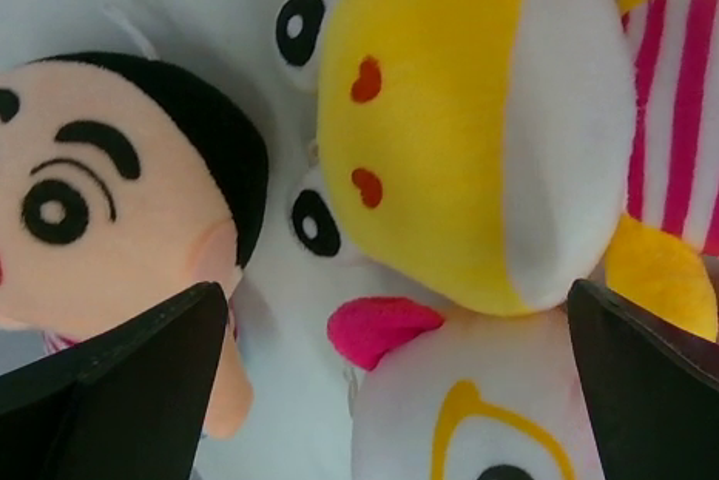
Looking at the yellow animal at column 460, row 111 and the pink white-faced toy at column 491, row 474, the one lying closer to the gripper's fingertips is the yellow animal.
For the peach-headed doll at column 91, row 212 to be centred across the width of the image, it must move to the right.
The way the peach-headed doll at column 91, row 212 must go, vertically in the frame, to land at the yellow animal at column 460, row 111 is up.
